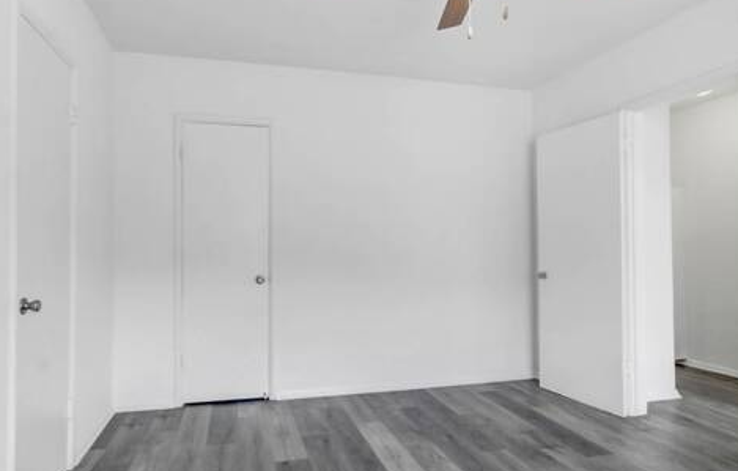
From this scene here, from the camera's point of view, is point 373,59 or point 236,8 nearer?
point 236,8

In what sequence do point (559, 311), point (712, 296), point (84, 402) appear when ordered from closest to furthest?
1. point (84, 402)
2. point (559, 311)
3. point (712, 296)

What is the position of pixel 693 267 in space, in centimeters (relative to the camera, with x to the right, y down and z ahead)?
(321, 32, 469)

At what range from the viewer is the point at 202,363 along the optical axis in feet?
11.4

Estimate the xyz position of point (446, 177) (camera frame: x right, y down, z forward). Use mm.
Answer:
(656, -491, 4057)

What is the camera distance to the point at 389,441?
9.19 feet

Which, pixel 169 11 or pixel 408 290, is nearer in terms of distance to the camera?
pixel 169 11

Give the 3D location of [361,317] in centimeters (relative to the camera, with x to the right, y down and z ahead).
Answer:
(-6, 66, 379)

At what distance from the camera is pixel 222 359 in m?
3.51

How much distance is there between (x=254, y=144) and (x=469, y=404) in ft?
8.35

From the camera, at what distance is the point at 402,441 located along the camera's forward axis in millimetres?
2798

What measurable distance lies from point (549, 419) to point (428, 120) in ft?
8.16

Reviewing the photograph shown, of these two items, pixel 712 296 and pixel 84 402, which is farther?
pixel 712 296

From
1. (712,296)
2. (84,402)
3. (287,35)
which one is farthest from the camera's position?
(712,296)

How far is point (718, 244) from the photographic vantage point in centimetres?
448

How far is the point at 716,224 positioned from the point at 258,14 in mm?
4428

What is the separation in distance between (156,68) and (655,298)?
13.3 ft

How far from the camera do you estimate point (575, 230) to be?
3.61 meters

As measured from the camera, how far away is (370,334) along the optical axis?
380cm

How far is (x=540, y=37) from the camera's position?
10.7ft

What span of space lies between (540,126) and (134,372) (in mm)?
3833

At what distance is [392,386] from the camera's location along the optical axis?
383 cm

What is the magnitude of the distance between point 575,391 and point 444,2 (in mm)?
2882
